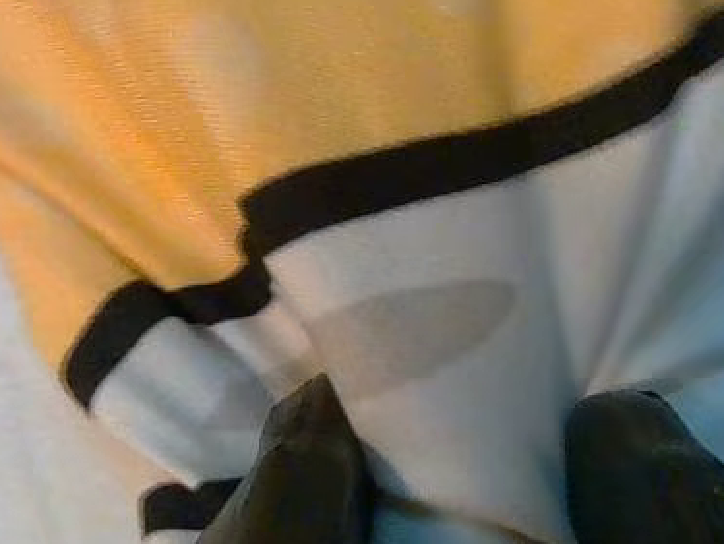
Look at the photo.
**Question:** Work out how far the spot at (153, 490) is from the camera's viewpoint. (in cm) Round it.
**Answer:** 11 cm.

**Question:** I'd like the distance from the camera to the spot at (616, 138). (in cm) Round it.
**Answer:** About 8 cm.

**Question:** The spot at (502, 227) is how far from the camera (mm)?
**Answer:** Roughly 82 mm.

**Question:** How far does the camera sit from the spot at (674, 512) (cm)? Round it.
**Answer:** 7 cm.

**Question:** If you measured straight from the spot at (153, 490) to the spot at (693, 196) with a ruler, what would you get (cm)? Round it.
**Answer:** I'd say 8 cm.

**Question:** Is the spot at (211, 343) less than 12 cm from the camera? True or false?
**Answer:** true

